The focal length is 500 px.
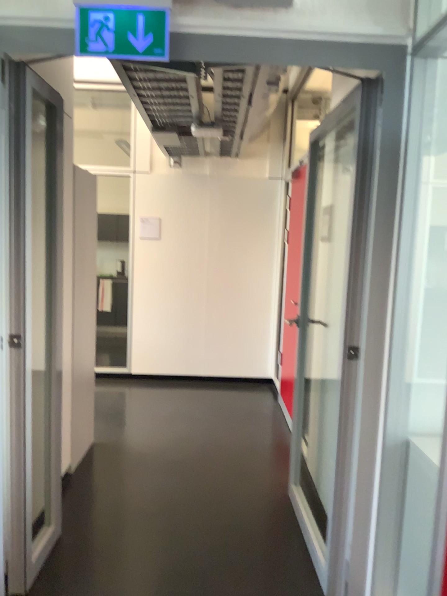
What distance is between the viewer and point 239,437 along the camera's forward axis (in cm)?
380

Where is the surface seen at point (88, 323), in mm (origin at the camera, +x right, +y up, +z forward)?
(-919, -185, 3348)

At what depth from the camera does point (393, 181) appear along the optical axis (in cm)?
175

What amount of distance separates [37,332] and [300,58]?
58.8 inches

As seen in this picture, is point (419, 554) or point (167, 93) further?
point (167, 93)

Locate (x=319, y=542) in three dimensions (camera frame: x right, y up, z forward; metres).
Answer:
(0.44, -1.14, 2.30)

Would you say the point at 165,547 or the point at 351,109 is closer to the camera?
the point at 351,109

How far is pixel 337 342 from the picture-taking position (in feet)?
7.54

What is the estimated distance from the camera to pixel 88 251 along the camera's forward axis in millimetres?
3244

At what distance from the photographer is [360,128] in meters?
1.93

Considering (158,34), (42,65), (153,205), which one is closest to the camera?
(158,34)

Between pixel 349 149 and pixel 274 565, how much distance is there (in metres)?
1.99

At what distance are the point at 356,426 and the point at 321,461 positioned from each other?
26.0 inches

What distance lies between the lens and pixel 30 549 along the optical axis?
2.10 metres

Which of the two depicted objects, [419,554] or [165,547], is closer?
[419,554]

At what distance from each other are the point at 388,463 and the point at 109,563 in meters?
1.34

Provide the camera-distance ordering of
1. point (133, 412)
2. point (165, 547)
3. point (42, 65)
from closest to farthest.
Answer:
point (42, 65) < point (165, 547) < point (133, 412)

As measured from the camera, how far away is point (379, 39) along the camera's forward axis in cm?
171

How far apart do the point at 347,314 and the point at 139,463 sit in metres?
1.98

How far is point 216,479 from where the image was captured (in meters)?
3.10

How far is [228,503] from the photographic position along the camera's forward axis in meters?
2.82

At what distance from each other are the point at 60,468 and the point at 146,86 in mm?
1937

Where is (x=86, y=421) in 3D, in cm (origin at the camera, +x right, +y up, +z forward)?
(-96, -87, 345)
